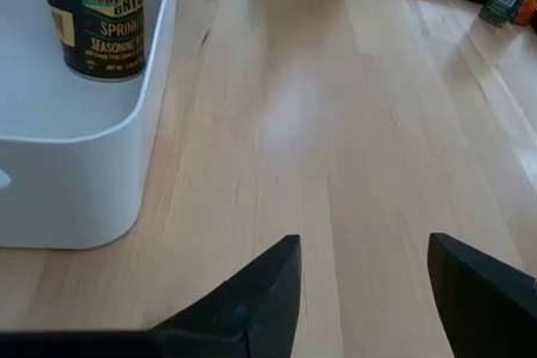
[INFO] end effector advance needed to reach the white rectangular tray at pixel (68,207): 4.8 cm.
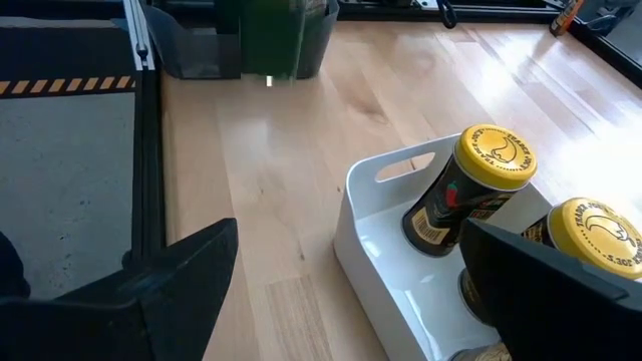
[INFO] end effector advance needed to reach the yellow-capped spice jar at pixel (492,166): 8.5 cm.
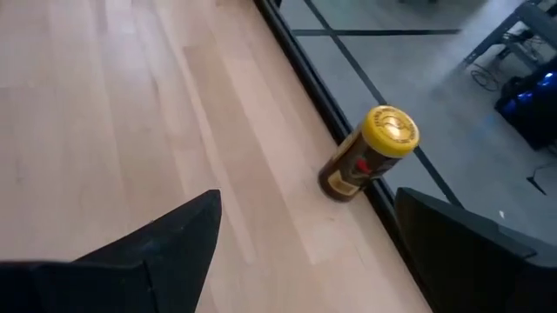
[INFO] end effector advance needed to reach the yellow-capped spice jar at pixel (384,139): 12.5 cm.
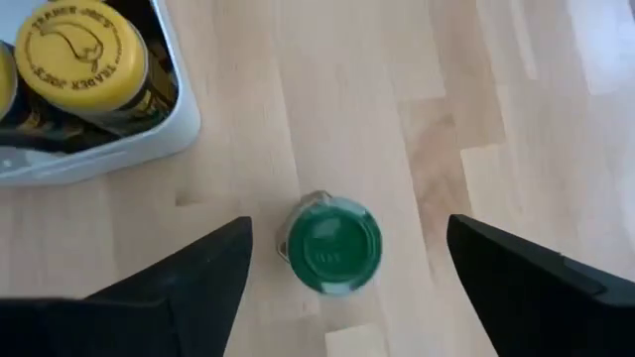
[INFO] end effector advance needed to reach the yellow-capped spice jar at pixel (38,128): 6.3 cm.
